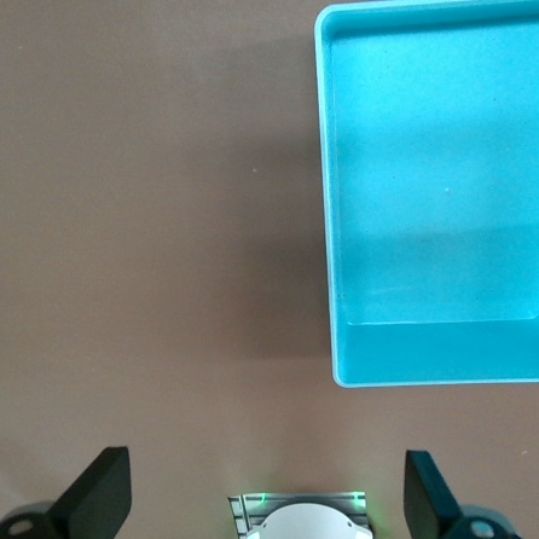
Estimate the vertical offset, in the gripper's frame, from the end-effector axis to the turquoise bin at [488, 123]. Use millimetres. 183 up
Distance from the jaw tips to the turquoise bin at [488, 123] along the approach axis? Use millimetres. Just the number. 288
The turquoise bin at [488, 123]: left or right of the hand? right
